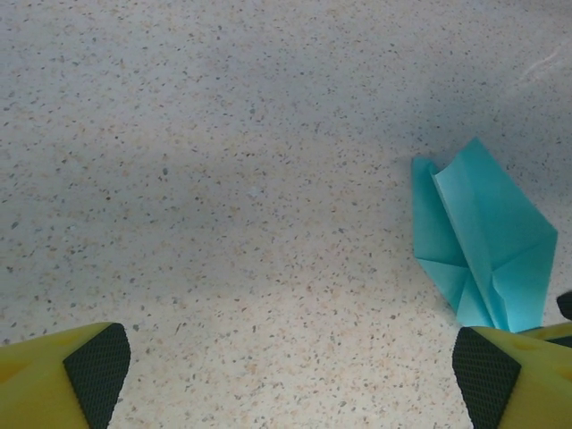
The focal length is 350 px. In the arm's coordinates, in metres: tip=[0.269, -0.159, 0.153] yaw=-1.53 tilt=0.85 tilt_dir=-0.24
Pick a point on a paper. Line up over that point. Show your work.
Paper: pixel (485, 245)
Where the gripper would land: (225, 338)
Gap right in the image ≈ 0.209 m
Gap up in the image ≈ 0.074 m
Image right, in the arm's axes = (cos(yaw), sin(yaw)) = (cos(-1.53), sin(-1.53)) = (0.041, -0.999)
Image up, in the arm's axes = (-sin(yaw), cos(yaw)) = (0.999, 0.041)
Move = gap right × image right + gap up × image up = 0.209 × (0.041, -0.999) + 0.074 × (0.999, 0.041) = (0.082, -0.206) m
Target = tip + move = (0.269, -0.159) + (0.082, -0.206) = (0.351, -0.365) m
Distance to move = √(0.082² + (-0.206)²) = 0.222 m
Lined up already (within 0.02 m)? 0.222 ≥ 0.02, so no
